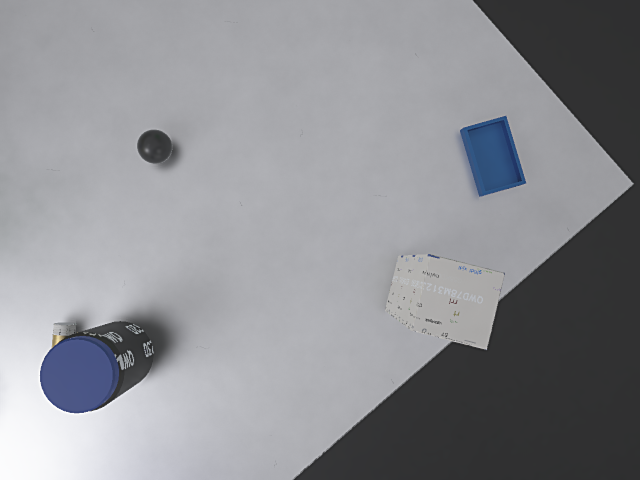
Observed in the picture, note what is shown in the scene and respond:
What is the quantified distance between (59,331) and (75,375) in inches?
5.05

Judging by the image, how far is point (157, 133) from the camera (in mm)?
681

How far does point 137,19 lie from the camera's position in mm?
724

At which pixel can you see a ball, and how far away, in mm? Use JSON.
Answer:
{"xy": [154, 146], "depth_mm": 675}

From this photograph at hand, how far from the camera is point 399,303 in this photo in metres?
0.611

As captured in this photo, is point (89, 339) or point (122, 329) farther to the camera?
point (122, 329)

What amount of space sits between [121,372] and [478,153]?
504 mm

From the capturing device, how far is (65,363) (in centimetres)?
57.7

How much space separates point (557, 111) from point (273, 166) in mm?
377

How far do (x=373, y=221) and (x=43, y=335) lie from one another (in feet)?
1.468

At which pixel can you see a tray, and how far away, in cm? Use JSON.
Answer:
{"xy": [492, 156], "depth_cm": 71.6}

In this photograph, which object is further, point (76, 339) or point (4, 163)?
point (4, 163)

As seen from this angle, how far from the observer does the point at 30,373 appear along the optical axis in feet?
2.317

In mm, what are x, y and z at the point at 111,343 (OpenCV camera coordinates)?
(-225, 112, 597)

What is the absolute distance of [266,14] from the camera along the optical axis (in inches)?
28.52

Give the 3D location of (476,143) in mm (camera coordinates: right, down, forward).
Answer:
(203, -125, 716)

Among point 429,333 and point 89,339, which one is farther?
point 89,339

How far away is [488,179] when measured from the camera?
0.714m

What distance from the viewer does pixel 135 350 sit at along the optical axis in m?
0.642
